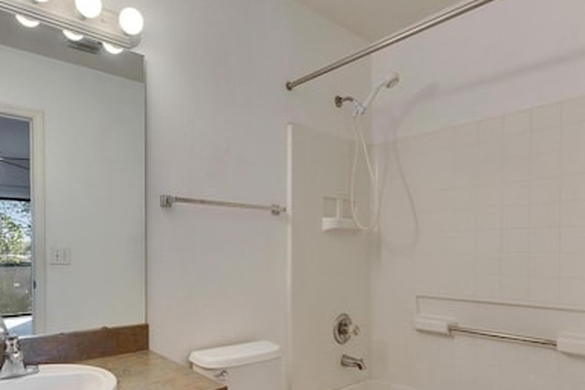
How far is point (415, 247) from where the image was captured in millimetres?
2397

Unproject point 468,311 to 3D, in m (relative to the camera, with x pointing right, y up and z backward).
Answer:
(0.91, -0.63, -2.17)

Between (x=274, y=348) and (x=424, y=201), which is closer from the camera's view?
(x=274, y=348)

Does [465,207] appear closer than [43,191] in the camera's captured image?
No

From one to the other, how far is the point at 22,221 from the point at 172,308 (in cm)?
65

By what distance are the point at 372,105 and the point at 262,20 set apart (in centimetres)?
91

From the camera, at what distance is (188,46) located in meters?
1.77

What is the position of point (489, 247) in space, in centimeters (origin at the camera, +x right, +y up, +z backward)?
(97, -28, -213)

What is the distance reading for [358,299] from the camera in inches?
95.3

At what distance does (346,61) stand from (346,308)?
132cm

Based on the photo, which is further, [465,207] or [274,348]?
[465,207]

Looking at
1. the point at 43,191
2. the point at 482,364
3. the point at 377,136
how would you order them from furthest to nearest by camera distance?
1. the point at 377,136
2. the point at 482,364
3. the point at 43,191

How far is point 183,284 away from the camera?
5.35ft

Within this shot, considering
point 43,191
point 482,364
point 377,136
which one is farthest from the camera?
point 377,136

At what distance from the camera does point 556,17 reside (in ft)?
6.95

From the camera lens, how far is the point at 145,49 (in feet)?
5.36

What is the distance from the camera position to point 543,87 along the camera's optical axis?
2099 millimetres

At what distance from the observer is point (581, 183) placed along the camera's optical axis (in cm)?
192

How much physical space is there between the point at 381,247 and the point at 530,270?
78 cm

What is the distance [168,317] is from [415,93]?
6.18ft

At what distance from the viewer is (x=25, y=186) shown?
4.14 ft

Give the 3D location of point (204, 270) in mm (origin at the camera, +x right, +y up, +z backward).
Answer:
(-393, -339, -1716)

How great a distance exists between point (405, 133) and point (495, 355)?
130cm
